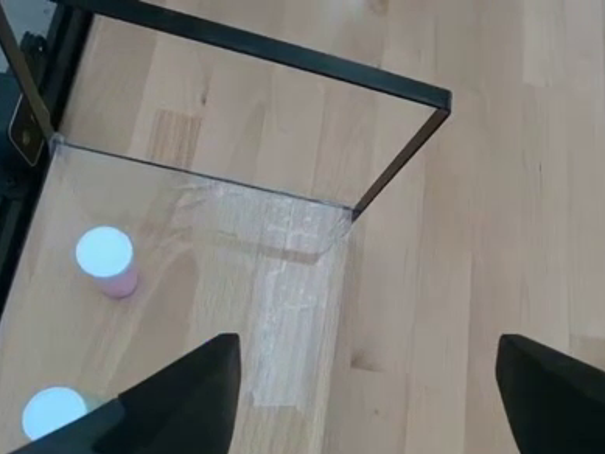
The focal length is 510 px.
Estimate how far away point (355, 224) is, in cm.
40.4
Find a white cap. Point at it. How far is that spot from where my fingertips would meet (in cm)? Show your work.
Where the fingertips would meet: at (366, 362), depth ≈ 10.9 cm
White cap: at (104, 249), depth ≈ 24.8 cm
Ahead = object depth - fingertip depth = 24.8 - 10.9 = 13.9 cm
Right of the fingertips ≈ -11.4 cm
Down from the fingertips ≈ -3.2 cm
Total distance = √(ahead² + right² + down²) = √(13.9² + (-11.4)² + (-3.2)²) = 18.3 cm
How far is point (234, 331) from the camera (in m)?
0.32
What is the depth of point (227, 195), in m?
0.34
